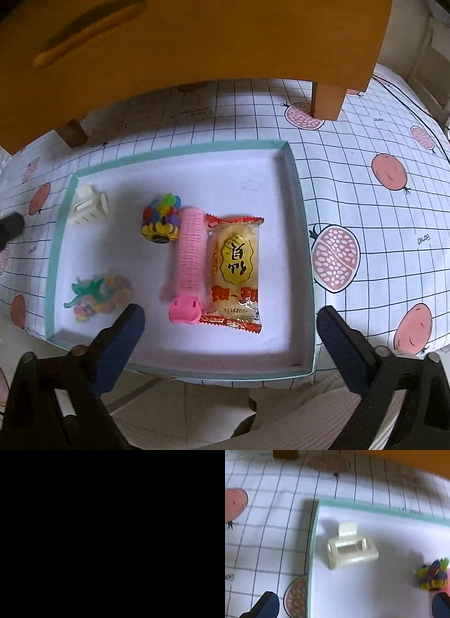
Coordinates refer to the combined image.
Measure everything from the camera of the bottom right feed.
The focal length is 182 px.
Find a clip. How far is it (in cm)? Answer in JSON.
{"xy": [352, 548], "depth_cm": 20.0}
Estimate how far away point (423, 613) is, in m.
0.217
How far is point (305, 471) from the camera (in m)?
0.252
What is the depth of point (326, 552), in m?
0.216
